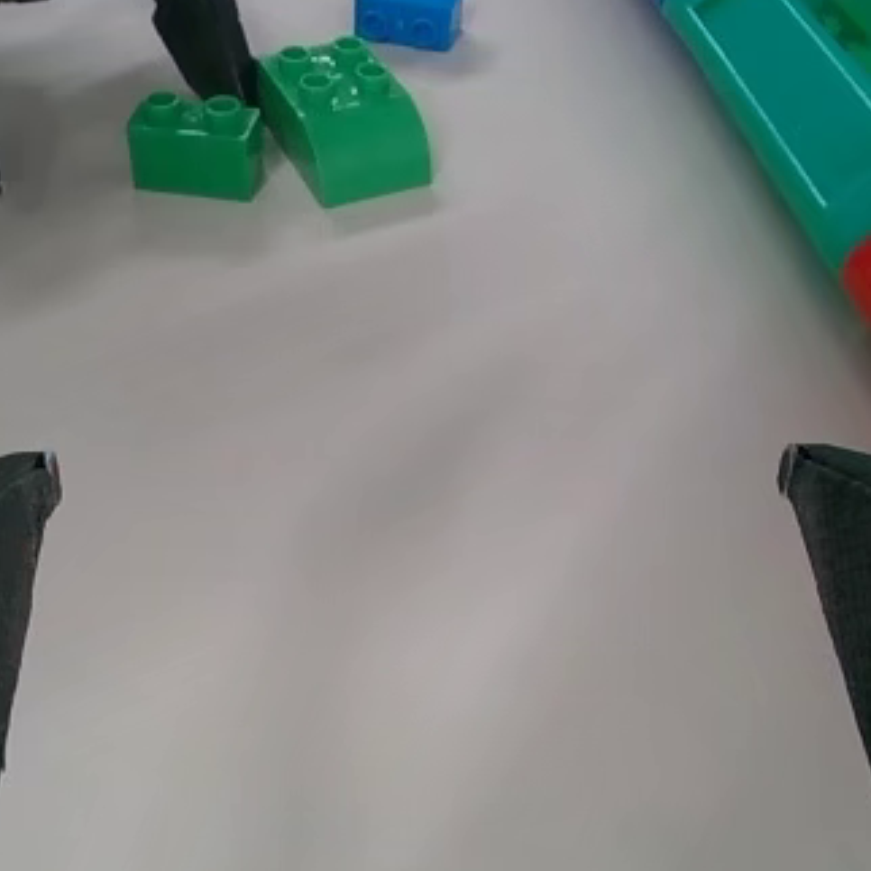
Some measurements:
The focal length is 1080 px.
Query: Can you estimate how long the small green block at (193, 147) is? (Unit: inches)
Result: Approximately 1.3 in.
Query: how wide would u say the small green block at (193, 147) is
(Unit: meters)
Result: It measures about 0.023 m.
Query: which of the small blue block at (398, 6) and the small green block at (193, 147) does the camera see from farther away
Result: The small blue block sits farther back.
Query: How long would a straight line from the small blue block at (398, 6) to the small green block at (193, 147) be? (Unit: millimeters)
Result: About 96 mm apart.
